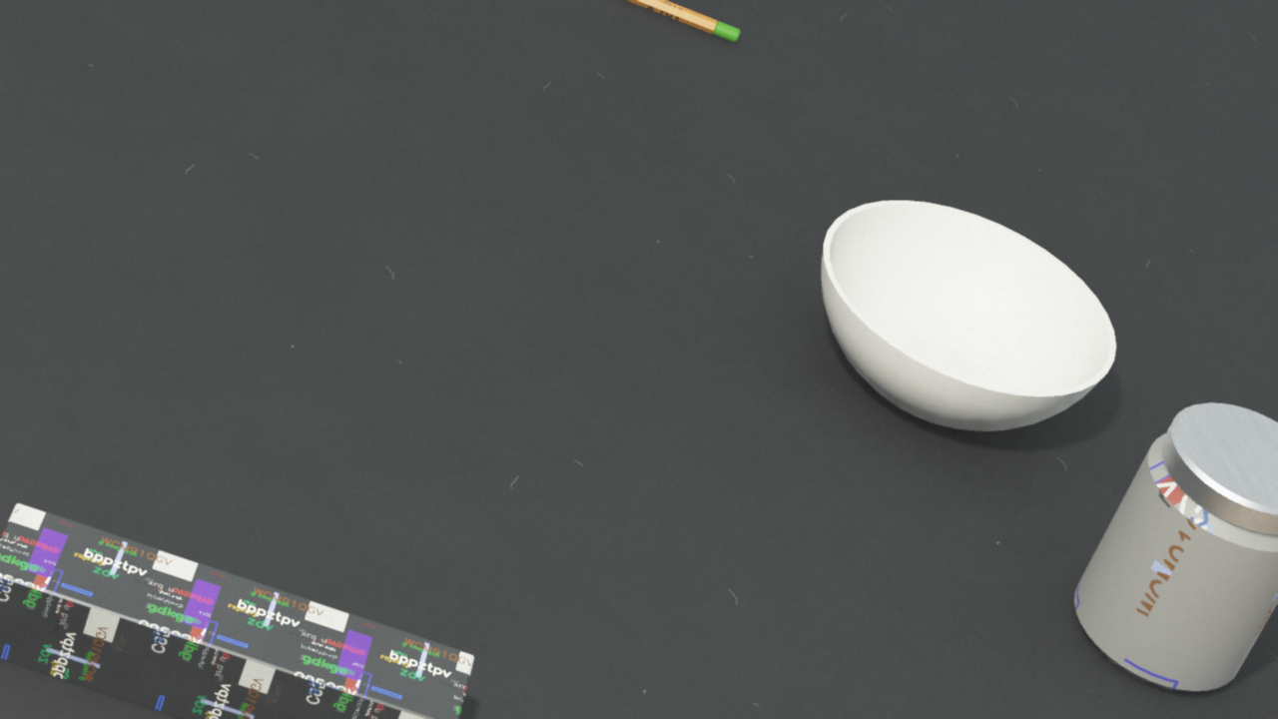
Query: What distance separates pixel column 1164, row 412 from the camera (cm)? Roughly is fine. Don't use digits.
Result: One hundred seventy-three centimetres
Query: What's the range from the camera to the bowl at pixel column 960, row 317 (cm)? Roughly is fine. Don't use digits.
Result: One hundred seventy-one centimetres
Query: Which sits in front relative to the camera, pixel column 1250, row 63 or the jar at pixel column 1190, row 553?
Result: The jar at pixel column 1190, row 553
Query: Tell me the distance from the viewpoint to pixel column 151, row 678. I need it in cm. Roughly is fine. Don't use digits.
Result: One hundred thirty-one centimetres
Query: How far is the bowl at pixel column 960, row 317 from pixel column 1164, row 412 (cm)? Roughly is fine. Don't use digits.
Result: Twelve centimetres
